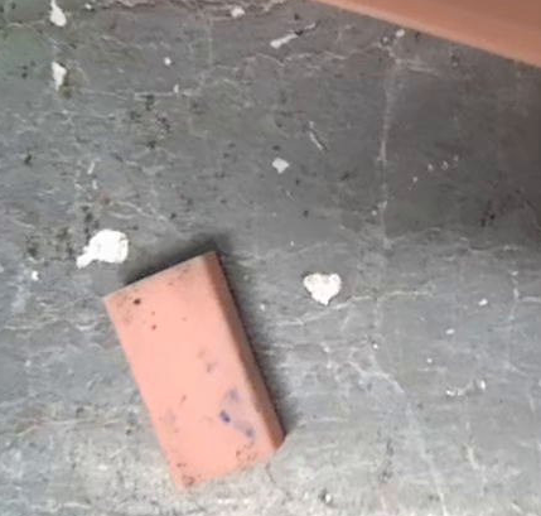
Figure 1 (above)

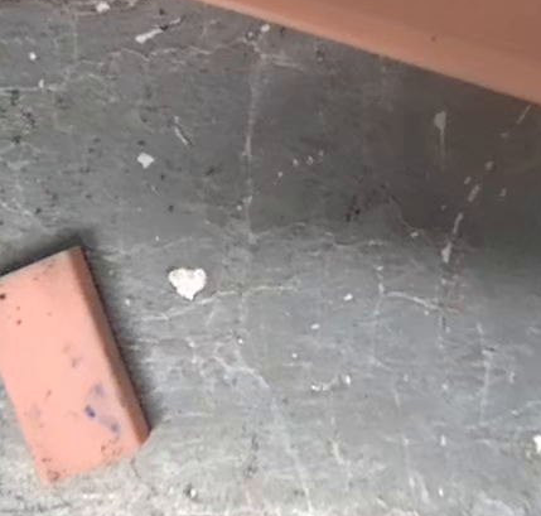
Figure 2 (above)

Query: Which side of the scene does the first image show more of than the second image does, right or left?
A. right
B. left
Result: B
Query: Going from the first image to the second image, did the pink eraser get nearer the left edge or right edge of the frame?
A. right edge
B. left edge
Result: B
